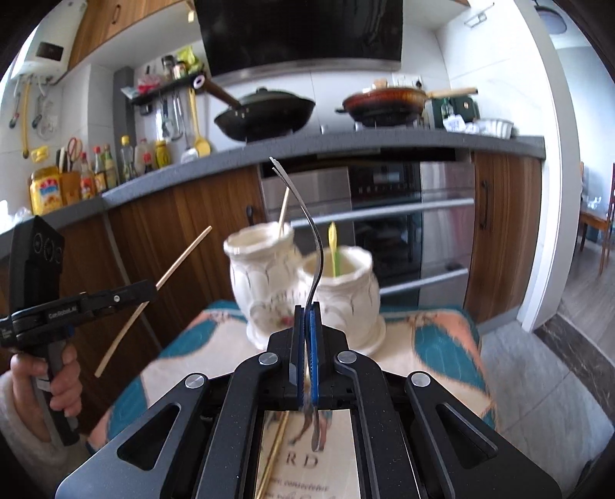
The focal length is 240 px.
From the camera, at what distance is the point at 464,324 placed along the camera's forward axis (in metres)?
0.275

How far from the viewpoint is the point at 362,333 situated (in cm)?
24.3

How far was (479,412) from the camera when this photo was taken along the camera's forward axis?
14.4 centimetres

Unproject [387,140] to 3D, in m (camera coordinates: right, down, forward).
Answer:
(0.180, -0.257, 0.472)

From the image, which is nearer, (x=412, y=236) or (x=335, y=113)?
(x=412, y=236)

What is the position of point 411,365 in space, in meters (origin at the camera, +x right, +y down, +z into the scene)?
(0.120, 0.129, 0.232)

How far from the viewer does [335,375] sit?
75 millimetres

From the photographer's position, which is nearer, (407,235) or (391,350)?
(391,350)

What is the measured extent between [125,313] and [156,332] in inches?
5.45

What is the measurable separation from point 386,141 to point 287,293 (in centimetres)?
42.1

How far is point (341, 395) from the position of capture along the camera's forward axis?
0.215 feet

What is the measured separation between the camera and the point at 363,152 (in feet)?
2.005

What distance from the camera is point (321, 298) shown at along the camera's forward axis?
0.228 metres

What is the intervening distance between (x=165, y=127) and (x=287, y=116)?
2.151 ft

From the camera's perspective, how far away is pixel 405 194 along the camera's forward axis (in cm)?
54.8

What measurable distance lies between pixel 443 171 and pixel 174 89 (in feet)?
3.840

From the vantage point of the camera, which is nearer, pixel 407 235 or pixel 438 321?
pixel 438 321

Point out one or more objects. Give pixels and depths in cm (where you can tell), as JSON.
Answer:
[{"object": "white ceramic holder", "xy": [304, 292]}, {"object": "quilted cloth", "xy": [442, 338], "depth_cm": 25.6}, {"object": "gold-coloured handle", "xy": [274, 457]}]
